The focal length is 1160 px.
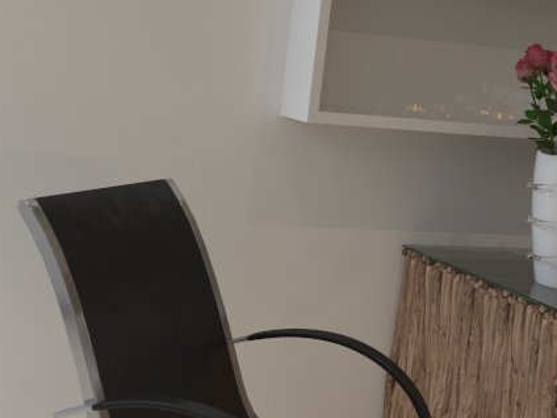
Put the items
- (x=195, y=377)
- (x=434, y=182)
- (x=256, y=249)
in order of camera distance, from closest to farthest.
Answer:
(x=195, y=377), (x=256, y=249), (x=434, y=182)

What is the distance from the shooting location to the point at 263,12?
10.7ft

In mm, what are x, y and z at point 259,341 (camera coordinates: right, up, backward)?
(-58, -381, -3452)

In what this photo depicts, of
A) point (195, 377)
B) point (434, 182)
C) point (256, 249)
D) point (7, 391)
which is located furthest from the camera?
point (434, 182)

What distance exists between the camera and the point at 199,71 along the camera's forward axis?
10.5 ft

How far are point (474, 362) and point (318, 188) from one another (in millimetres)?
647

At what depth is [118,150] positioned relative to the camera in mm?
3150

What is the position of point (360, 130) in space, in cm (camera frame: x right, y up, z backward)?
(24, 23, -346)

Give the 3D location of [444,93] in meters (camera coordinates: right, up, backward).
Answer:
(0.47, 0.33, -3.37)

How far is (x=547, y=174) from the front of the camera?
3172mm

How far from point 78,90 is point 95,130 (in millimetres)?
121

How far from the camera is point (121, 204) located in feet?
8.82

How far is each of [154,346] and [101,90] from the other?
32.1 inches

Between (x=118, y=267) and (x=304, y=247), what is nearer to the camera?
(x=118, y=267)

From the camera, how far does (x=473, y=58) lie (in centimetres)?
339

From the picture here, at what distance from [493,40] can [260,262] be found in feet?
3.04

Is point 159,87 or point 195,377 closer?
point 195,377

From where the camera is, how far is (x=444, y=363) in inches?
133

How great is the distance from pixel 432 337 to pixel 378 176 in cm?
49

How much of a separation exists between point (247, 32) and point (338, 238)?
0.69 meters

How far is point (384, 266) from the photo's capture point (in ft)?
11.8

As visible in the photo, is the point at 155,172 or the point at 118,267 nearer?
the point at 118,267

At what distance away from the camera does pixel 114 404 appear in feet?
7.45
